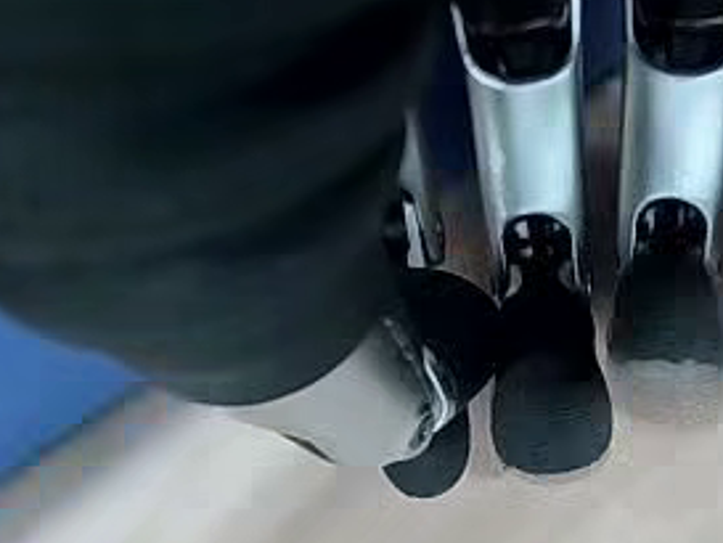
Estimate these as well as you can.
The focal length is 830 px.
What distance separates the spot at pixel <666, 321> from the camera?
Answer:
11.3 cm.
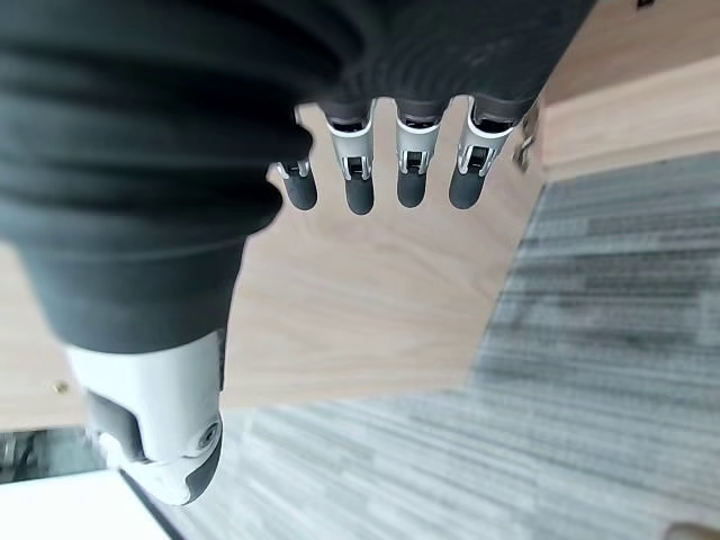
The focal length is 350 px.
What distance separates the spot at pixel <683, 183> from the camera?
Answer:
53.2 cm.
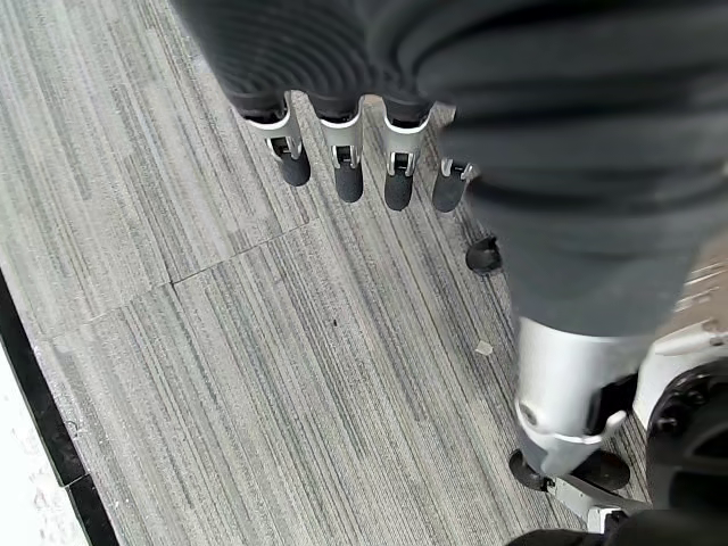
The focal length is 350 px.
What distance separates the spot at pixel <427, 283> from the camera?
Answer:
62.5 cm.
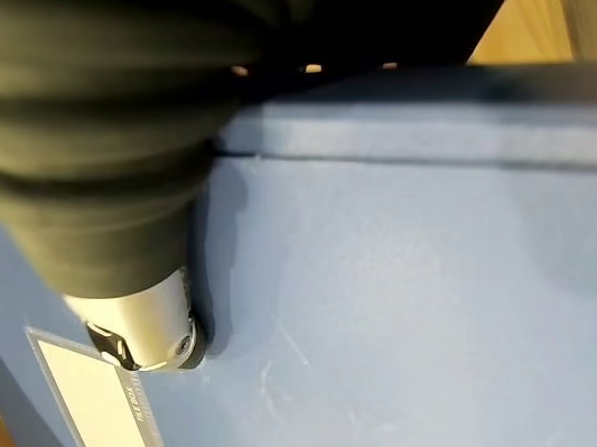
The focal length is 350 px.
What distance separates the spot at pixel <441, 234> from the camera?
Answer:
6.7 cm.
